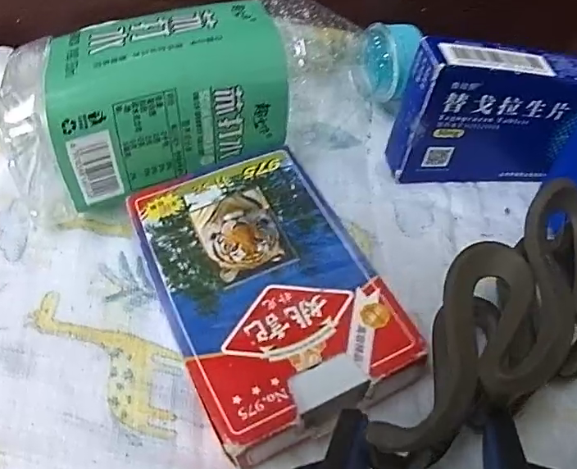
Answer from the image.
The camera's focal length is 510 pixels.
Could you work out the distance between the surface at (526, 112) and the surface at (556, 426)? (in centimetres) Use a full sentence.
Taking depth into account, the surface at (526, 112) and the surface at (556, 426) are 10.8 cm apart.
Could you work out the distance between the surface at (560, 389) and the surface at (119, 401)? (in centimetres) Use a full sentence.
Taking depth into account, the surface at (560, 389) and the surface at (119, 401) are 13.4 cm apart.
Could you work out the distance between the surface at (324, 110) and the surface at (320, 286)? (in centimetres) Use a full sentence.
Taking depth into account, the surface at (324, 110) and the surface at (320, 286) are 9.5 cm apart.
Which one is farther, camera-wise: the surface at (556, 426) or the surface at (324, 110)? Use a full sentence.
When the surface at (556, 426) and the surface at (324, 110) are compared by camera distance, the farther is the surface at (324, 110).
